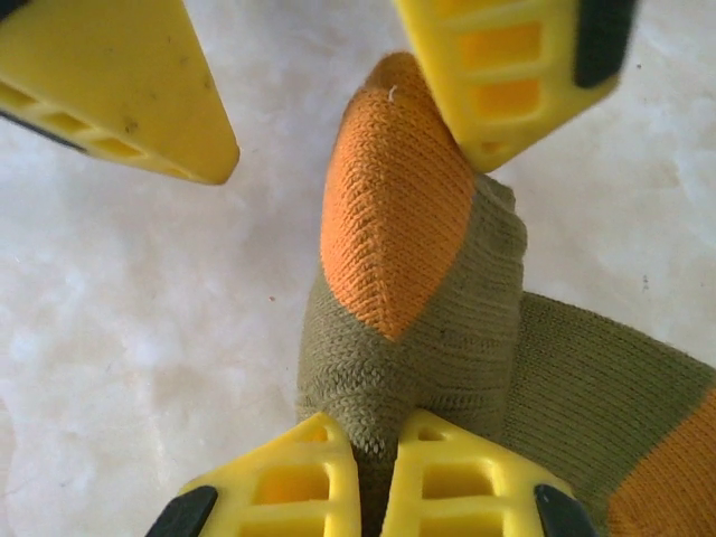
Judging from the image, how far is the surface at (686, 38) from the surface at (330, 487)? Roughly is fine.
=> 8 in.
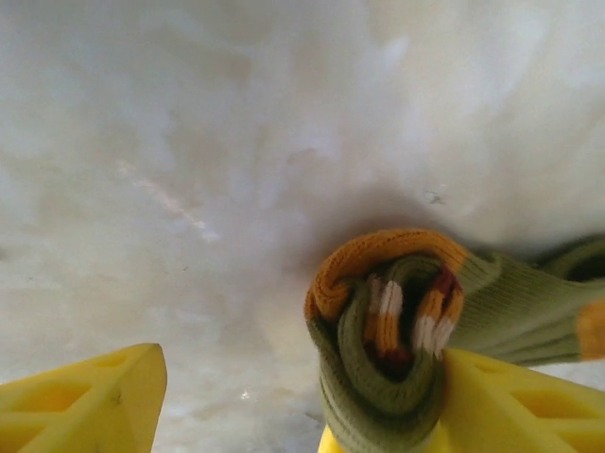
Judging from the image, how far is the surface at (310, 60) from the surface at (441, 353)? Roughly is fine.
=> 3 in.
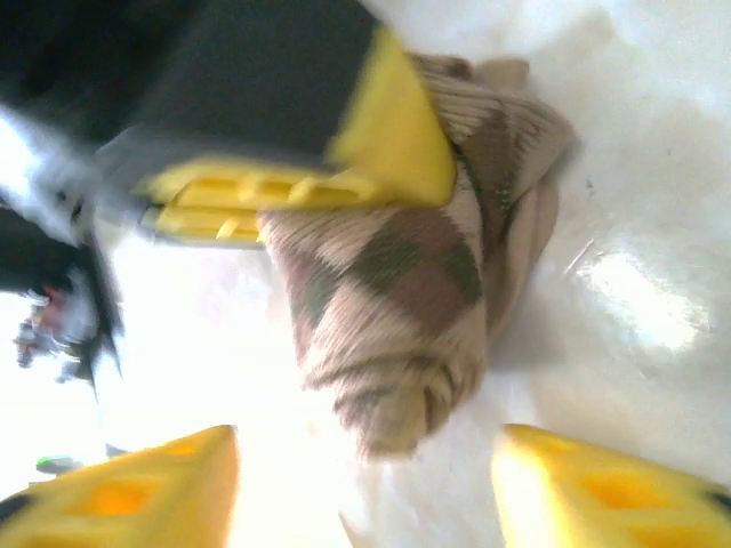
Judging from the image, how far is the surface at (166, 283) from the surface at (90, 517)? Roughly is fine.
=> 8 in.
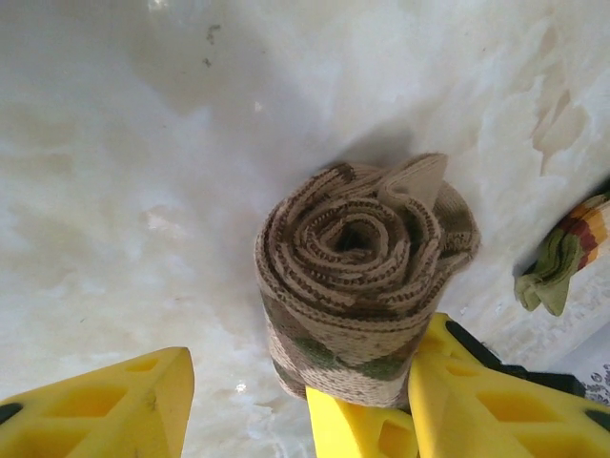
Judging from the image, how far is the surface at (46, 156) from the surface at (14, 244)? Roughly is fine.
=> 1 in.
